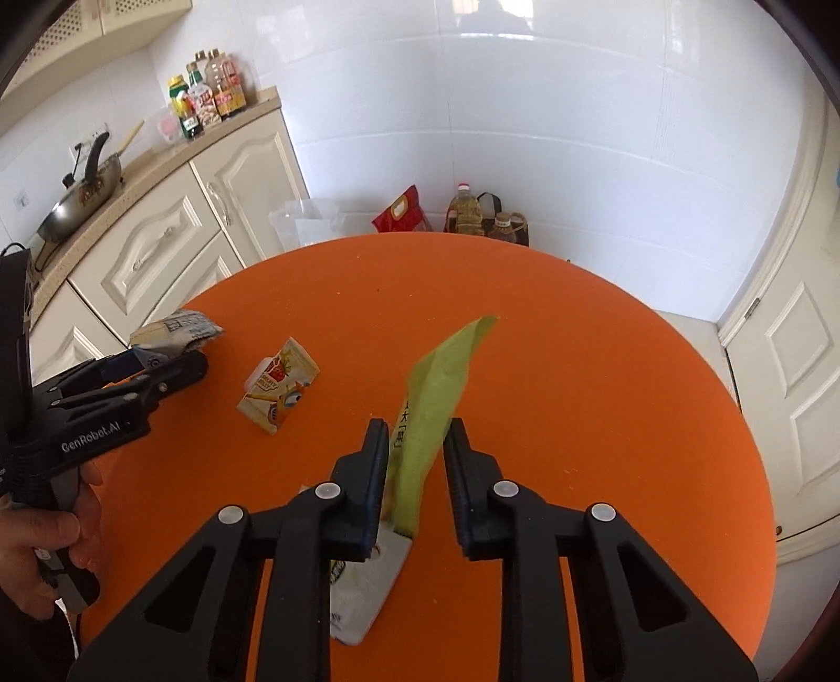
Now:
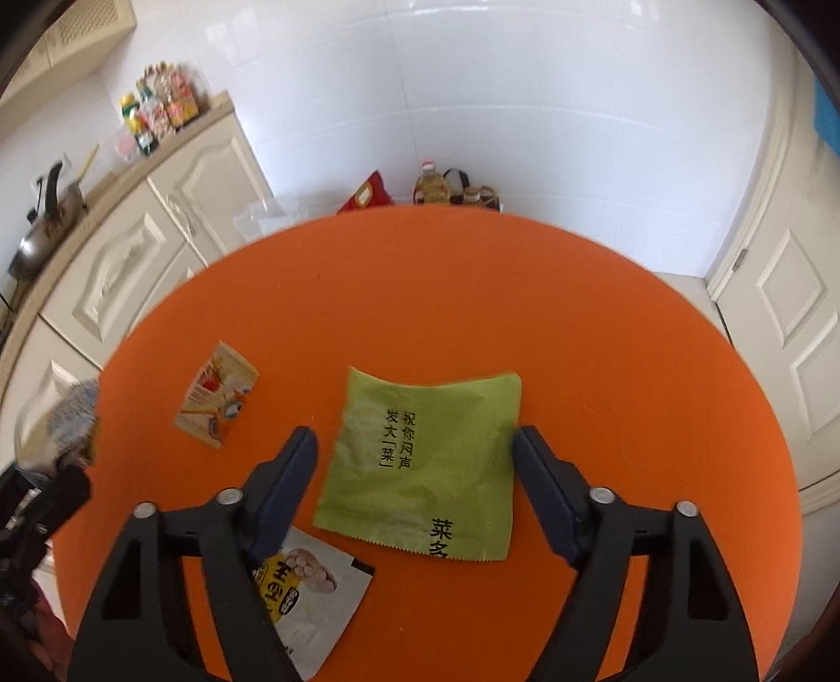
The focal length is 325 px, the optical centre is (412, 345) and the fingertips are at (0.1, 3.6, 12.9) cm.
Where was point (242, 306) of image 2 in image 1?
[305, 303]
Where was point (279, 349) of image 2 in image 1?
[341, 349]
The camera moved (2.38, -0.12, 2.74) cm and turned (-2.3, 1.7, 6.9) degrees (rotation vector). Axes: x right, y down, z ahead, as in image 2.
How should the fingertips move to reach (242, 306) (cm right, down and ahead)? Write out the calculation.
Match in image 1: (305, 303)
Lens distortion: too large to triangulate
Estimated depth ≈ 20.1 cm
Right of the camera ≈ -11.7 cm
Down from the camera ≈ -2.7 cm
Offset = (right, down, depth) − fingertips = (-11.7, -2.7, 20.1) − (0.1, 3.6, 12.9) = (-11.8, -6.3, 7.2) cm
Would the fingertips close on that exact spot? no
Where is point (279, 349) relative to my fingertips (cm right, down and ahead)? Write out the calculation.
Match in image 1: (341, 349)
Lens distortion: too large to triangulate
Estimated depth ≈ 17.3 cm
Right of the camera ≈ -7.5 cm
Down from the camera ≈ 0.2 cm
Offset = (right, down, depth) − fingertips = (-7.5, 0.2, 17.3) − (0.1, 3.6, 12.9) = (-7.6, -3.4, 4.4) cm
Would the fingertips close on that exact spot? no
